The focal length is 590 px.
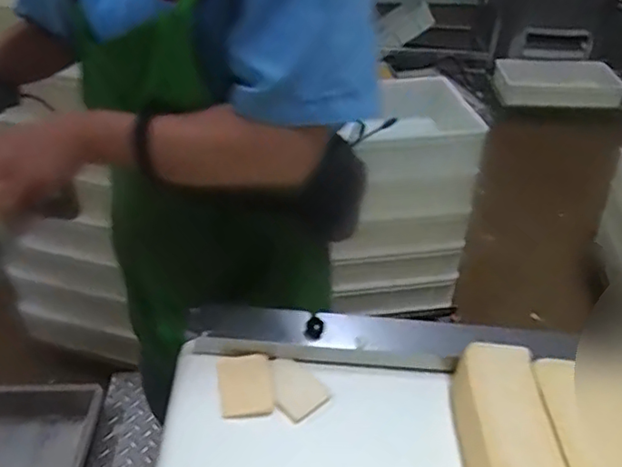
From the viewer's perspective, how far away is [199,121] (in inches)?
24.33

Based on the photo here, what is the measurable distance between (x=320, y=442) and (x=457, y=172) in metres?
1.27

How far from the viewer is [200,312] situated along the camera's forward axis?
2.416ft

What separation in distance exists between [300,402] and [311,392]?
1.8cm

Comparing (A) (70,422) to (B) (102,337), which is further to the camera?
(B) (102,337)

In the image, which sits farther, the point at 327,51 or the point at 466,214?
the point at 466,214

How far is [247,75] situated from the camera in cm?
56.5

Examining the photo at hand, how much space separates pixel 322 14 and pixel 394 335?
1.279ft

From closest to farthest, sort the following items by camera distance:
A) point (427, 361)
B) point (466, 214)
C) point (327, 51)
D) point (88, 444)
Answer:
point (327, 51) → point (427, 361) → point (88, 444) → point (466, 214)

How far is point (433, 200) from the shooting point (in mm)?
1778

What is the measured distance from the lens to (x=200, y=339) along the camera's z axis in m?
0.69

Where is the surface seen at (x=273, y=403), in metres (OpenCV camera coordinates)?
(-0.040, 0.183, 0.636)

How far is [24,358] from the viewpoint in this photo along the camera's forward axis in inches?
70.58

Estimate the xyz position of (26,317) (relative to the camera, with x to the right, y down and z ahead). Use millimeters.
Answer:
(-822, 243, 1710)

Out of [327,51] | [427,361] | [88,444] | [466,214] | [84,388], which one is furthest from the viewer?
[466,214]

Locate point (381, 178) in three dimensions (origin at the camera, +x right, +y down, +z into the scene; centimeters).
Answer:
(20.2, -15.7, 168.6)

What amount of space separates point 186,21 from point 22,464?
1380 mm

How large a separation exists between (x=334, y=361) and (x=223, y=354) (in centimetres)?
13.0

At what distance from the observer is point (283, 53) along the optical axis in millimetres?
548

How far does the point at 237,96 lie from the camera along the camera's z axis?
58.5 centimetres

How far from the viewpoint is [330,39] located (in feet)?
1.80

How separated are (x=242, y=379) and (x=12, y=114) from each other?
1.681 ft

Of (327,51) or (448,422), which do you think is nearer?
(327,51)
